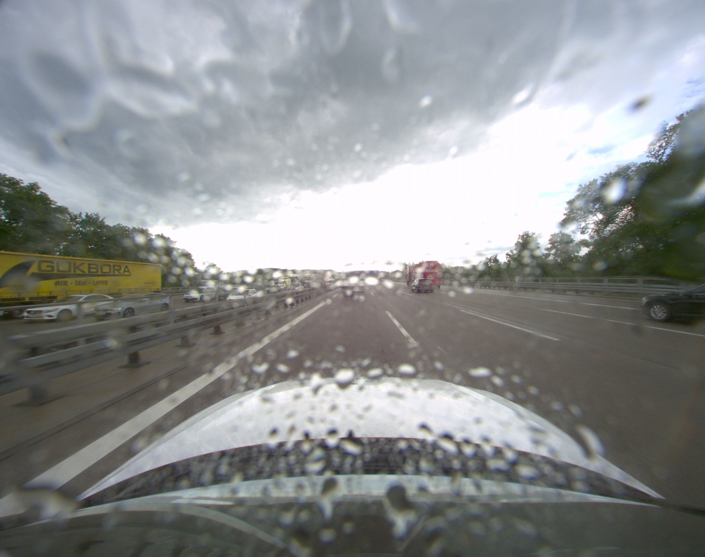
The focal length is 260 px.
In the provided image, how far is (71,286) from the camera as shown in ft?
63.2

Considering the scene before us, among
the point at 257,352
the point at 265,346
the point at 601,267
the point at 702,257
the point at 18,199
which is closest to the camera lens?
the point at 257,352

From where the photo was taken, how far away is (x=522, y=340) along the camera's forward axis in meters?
6.04

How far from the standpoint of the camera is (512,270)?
4022 centimetres

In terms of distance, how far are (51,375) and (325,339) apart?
440 centimetres

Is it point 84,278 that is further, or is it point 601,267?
point 601,267

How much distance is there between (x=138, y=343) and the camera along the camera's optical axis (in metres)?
4.27

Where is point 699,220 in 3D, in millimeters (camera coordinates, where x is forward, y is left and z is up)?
(16270, -21093, 3451)

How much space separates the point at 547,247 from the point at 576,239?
21.2 ft

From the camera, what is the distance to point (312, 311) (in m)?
12.3

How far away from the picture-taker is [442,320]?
29.8 feet

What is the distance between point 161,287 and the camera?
27.9 meters

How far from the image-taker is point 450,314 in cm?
1052

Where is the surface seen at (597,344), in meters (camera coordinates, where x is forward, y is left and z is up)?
(5.58, -5.08, -1.42)

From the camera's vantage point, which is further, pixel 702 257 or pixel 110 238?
pixel 110 238

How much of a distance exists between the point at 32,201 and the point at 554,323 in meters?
48.4

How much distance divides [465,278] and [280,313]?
1672 inches

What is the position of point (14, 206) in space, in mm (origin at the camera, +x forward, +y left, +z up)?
(27240, 35447, 7134)

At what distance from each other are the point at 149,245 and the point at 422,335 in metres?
66.3

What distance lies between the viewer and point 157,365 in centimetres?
438

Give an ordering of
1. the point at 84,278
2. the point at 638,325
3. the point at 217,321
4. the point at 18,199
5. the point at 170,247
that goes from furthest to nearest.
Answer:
the point at 170,247 > the point at 18,199 > the point at 84,278 > the point at 638,325 > the point at 217,321

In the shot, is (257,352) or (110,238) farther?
(110,238)

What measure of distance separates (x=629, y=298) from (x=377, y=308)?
15.7 metres
